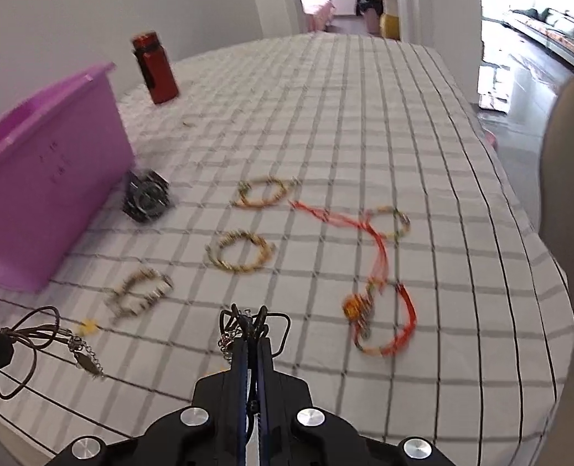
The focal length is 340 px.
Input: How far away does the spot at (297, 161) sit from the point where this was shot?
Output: 46.9 centimeters.
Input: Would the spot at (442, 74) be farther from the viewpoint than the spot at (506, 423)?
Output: Yes.
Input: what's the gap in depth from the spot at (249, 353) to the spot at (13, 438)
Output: 10.0 centimeters.
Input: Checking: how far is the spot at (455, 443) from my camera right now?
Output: 19.3 centimeters.
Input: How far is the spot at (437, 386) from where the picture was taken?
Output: 23.0 centimeters.
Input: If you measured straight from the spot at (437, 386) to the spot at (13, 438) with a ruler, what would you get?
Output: 40.7 centimeters.
